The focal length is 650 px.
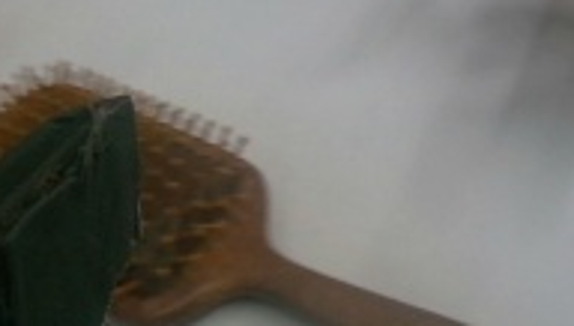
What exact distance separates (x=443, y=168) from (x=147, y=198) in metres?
0.129

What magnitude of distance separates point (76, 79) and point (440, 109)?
0.178 m

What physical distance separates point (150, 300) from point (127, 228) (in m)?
0.143

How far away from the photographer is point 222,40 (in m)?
0.343

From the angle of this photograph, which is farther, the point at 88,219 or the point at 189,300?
the point at 189,300

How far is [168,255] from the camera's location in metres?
0.239

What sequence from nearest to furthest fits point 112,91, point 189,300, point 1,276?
point 1,276, point 189,300, point 112,91

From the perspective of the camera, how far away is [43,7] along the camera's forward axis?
36.1 centimetres

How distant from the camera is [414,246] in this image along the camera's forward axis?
264 mm

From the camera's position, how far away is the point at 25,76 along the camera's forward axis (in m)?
0.326

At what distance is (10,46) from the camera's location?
0.341m

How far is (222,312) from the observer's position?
0.247 meters

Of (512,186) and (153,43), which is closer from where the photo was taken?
(512,186)

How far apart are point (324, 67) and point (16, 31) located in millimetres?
164

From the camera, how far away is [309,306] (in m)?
0.234

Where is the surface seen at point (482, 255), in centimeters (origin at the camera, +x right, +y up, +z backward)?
(7.9, -3.7, -26.0)

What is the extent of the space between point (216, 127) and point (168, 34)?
0.073 m

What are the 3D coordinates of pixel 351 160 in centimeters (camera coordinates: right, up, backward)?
(2.9, 0.2, -29.2)

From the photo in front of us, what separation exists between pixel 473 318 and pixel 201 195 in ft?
0.369

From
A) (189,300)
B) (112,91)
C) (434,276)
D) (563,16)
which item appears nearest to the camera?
(189,300)

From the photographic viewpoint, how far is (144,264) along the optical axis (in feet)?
0.774

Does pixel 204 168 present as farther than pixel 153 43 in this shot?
No

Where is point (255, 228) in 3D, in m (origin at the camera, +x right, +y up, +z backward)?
(-0.012, -0.025, -0.251)
